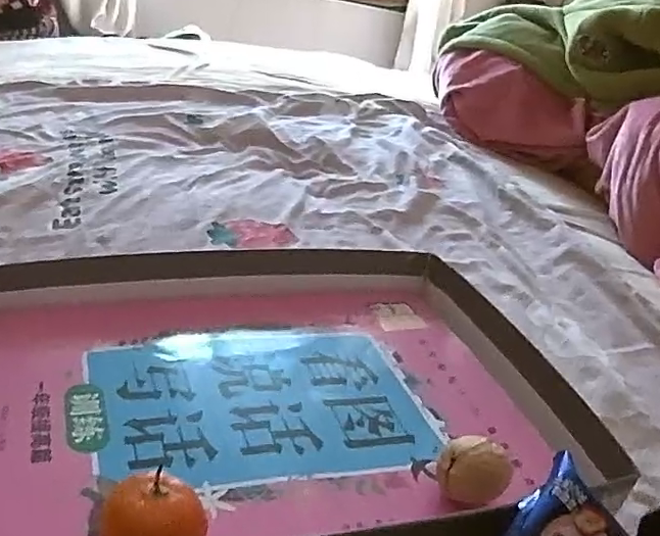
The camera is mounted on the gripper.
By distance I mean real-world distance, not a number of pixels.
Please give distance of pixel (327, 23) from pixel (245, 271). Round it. Measured point to point, pixel (327, 23) and pixel (245, 271) are 112 inches apart.
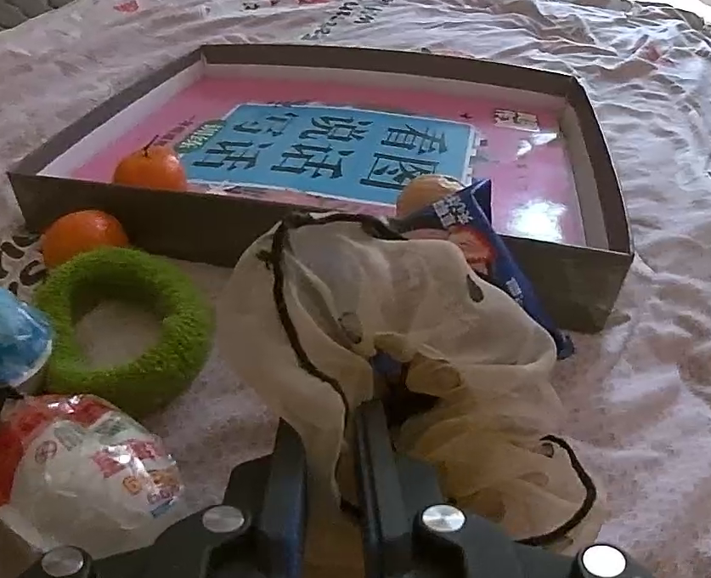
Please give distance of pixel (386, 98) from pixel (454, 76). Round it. Measured point to point, pixel (386, 98) and pixel (454, 76) are 2 inches apart.
